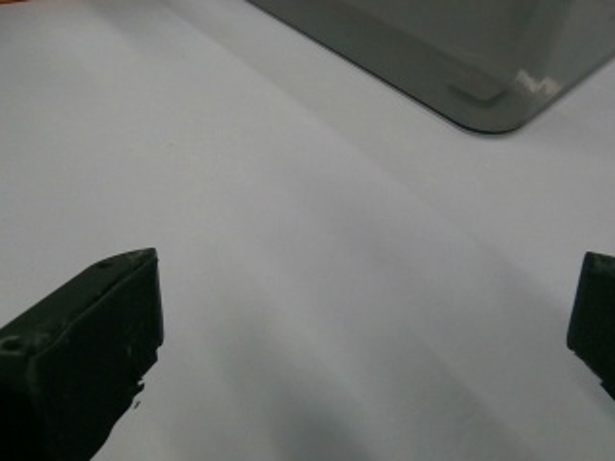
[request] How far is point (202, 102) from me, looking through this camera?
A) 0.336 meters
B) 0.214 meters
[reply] B
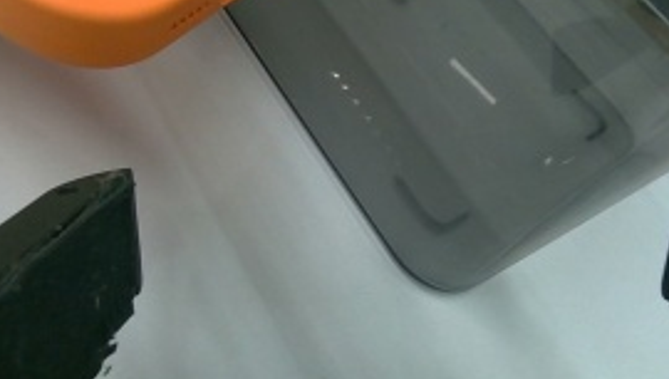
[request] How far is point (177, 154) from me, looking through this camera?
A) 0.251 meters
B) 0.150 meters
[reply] B
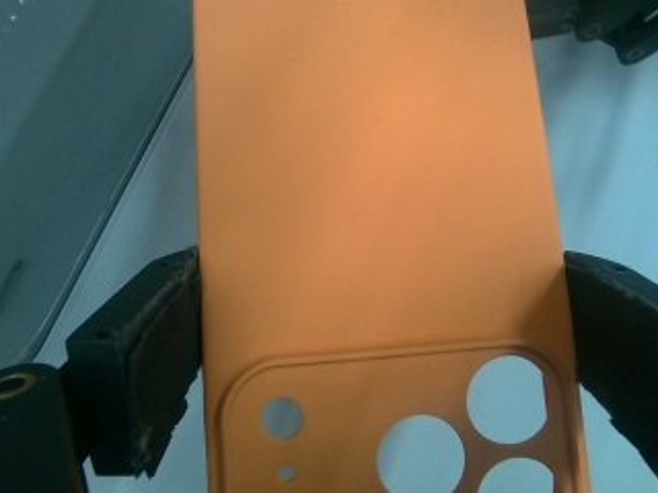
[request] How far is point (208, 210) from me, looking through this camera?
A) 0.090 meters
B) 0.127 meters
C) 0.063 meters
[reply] A
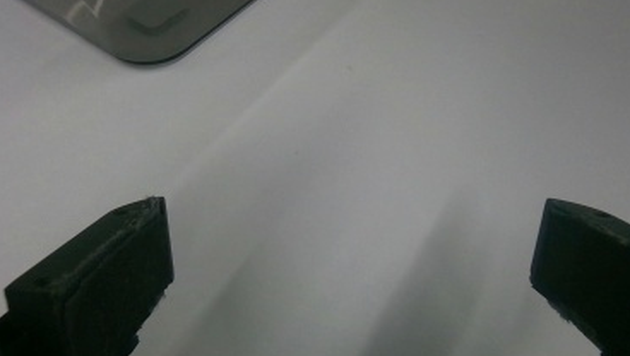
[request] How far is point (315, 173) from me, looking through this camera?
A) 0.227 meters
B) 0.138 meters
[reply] B
